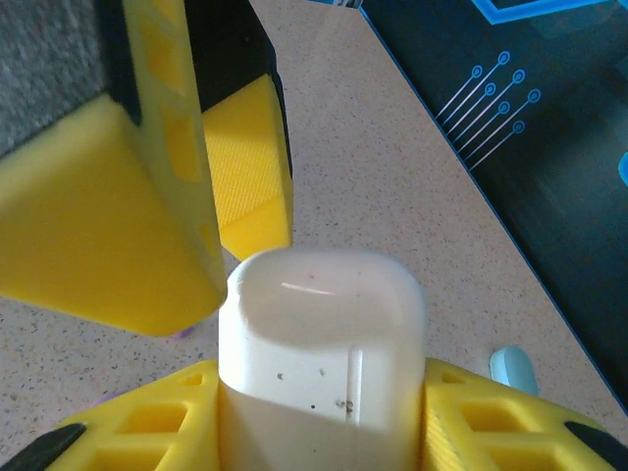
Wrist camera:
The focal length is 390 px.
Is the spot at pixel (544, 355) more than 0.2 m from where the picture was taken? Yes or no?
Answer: yes
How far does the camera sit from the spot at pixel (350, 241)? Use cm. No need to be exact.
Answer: 42 cm
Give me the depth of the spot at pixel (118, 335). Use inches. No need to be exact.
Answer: 11 in
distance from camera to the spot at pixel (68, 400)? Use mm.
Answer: 256 mm
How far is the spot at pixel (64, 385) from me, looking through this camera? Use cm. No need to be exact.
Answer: 26 cm
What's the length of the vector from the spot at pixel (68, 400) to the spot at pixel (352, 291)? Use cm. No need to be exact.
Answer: 27 cm
